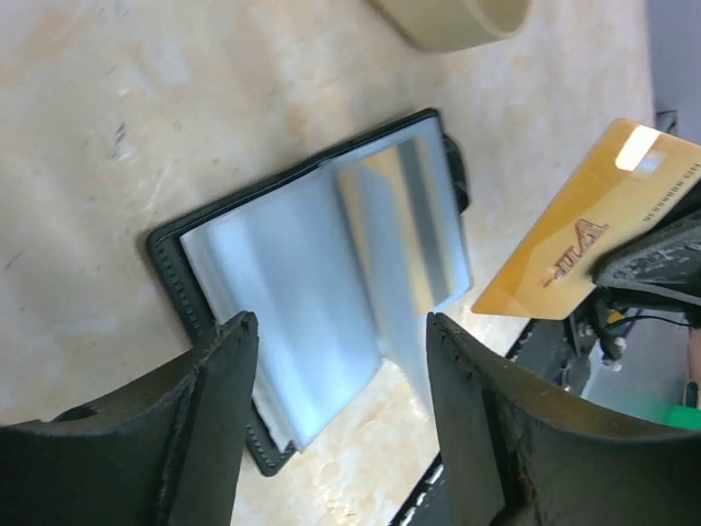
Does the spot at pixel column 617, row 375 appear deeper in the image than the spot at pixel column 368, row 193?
Yep.
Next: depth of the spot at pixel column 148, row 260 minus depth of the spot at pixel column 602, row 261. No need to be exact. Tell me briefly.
Around -3 centimeters, I think.
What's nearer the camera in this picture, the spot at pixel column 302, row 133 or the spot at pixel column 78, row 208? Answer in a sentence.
The nearer one is the spot at pixel column 78, row 208.
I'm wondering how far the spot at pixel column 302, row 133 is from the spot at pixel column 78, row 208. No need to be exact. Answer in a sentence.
My estimate is 9 centimeters.
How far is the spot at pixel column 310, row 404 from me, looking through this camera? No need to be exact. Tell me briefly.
Estimated at 19 centimeters.
